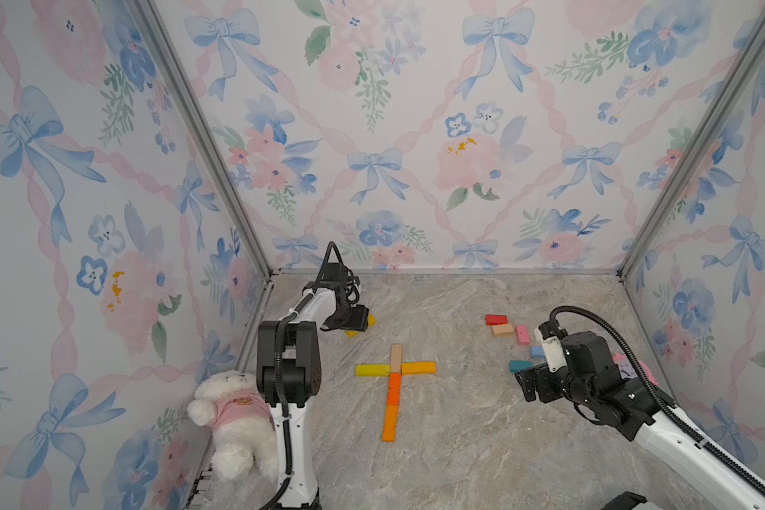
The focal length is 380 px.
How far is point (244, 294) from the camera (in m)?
1.150
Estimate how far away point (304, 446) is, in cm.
63.9
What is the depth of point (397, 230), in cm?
114.6
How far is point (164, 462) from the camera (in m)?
0.777
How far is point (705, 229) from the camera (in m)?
0.918
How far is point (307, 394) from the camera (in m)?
0.618
